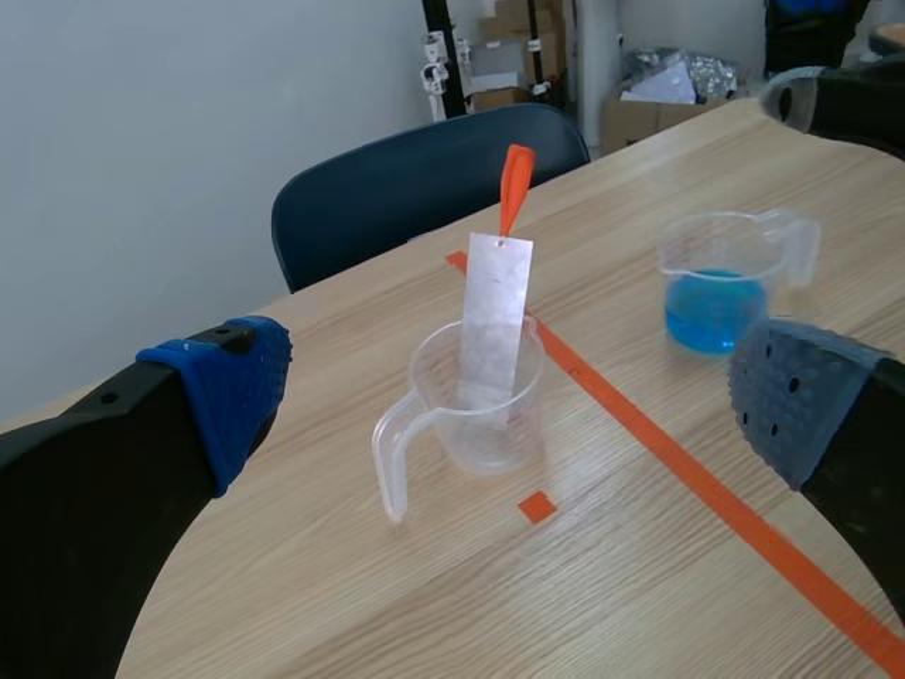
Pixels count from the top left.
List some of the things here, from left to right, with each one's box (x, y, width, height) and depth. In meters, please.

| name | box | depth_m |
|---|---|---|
| dark blue chair | [272, 105, 318, 186] | 0.729 |
| clear plastic measuring cup | [372, 318, 174, 204] | 0.370 |
| metal strip | [458, 233, 75, 176] | 0.385 |
| cardboard box | [472, 88, 60, 24] | 2.268 |
| cardboard box | [479, 10, 82, 30] | 2.366 |
| cardboard box | [601, 91, 124, 65] | 2.184 |
| clear plastic measuring cup | [659, 209, 161, 145] | 0.476 |
| blue liquid | [666, 270, 102, 84] | 0.426 |

